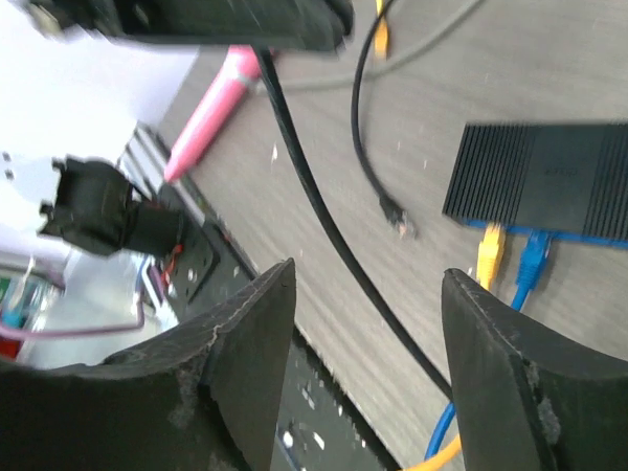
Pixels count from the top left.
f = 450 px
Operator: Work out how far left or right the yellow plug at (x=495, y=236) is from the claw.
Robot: Right by 7.7 centimeters
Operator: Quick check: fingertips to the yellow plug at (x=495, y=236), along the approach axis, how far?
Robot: 8.7 centimeters
